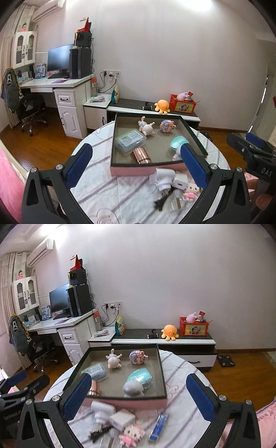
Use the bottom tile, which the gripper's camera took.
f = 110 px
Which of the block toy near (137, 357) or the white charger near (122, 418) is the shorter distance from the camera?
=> The white charger.
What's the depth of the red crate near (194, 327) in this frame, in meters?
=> About 1.170 meters.
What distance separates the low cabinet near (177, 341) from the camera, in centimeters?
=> About 113.2 centimeters.
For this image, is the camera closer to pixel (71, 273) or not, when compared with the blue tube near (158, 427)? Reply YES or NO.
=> NO.
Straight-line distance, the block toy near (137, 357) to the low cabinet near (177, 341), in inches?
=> About 33.4 inches.
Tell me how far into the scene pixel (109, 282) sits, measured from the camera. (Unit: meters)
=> About 1.317 meters.
